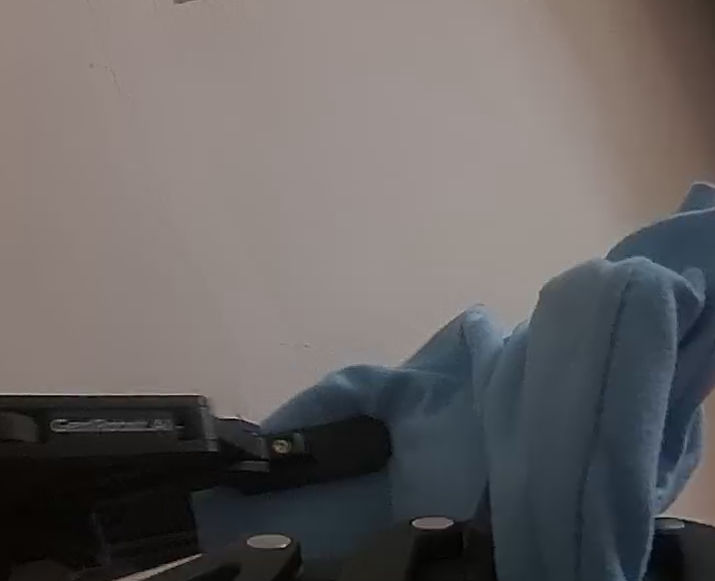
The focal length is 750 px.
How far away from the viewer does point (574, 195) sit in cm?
122.8

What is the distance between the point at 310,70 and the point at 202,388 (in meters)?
0.51

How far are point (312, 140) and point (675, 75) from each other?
77.5cm

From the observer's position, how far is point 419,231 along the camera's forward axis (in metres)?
1.13

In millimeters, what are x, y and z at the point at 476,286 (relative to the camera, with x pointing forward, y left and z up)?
(1137, -182, 7)

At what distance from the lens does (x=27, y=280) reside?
93.5 centimetres

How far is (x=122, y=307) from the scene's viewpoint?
96.7cm

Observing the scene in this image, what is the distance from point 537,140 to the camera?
1230 millimetres

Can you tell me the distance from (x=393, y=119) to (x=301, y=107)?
0.490 feet

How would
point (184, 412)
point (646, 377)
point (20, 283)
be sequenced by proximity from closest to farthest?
point (646, 377) < point (184, 412) < point (20, 283)

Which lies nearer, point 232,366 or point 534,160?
point 232,366

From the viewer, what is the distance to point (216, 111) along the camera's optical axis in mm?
1067

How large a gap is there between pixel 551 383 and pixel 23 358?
0.94 metres

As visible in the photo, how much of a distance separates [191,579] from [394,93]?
3.748 ft

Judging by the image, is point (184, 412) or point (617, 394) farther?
point (184, 412)

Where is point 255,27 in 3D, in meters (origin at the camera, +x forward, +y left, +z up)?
(1.118, 0.174, 0.405)

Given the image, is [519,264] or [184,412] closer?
[184,412]

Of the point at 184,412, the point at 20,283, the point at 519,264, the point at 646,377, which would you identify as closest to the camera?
the point at 646,377

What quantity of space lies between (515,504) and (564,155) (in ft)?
4.02

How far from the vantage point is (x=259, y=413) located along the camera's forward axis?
0.99 meters

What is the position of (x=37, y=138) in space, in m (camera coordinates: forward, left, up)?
(0.973, 0.458, 0.209)

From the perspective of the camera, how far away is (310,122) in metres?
1.11

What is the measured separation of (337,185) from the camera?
1104mm
